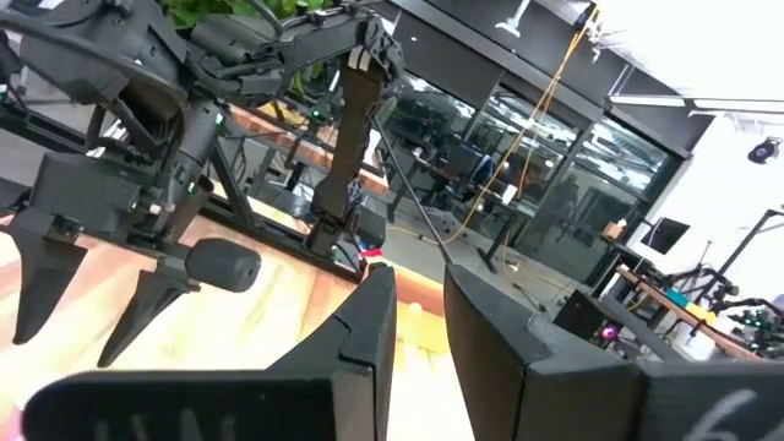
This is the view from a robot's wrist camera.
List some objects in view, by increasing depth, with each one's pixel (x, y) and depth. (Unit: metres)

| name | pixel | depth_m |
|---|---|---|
| wooden workbench | [212, 328] | 0.460 |
| wooden workbench | [731, 347] | 2.566 |
| black computer monitor | [665, 233] | 3.597 |
| white ceiling lamp | [742, 105] | 3.652 |
| white ceiling lamp | [511, 25] | 4.215 |
| white ceiling lamp | [652, 101] | 4.368 |
| black computer monitor | [463, 158] | 4.433 |
| black desk | [399, 134] | 4.447 |
| black desk | [418, 164] | 4.455 |
| black desk | [520, 210] | 4.814 |

